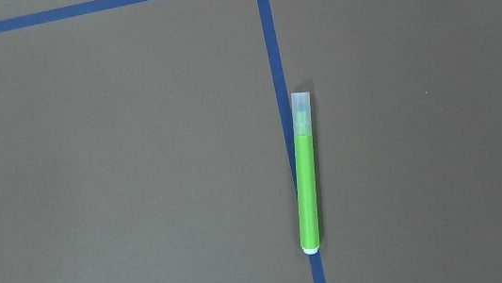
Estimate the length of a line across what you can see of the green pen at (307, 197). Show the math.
Real span ≈ 13.4 cm
Edge pixels: (300, 93), (311, 254)
Span in the image = sqrt((311 - 300)^2 + (254 - 93)^2) = 161 px
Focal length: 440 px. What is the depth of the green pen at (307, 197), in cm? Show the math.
Distance = focal length * real span / span in the image = 440 * 13.4 / 161 = 36.6 cm
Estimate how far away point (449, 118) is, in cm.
37.4
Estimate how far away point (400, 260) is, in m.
0.377
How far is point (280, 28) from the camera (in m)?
0.379
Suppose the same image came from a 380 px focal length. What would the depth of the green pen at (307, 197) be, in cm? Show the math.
Distance = focal length * real span / span in the image = 380 * 13.4 / 161 = 31.6 cm
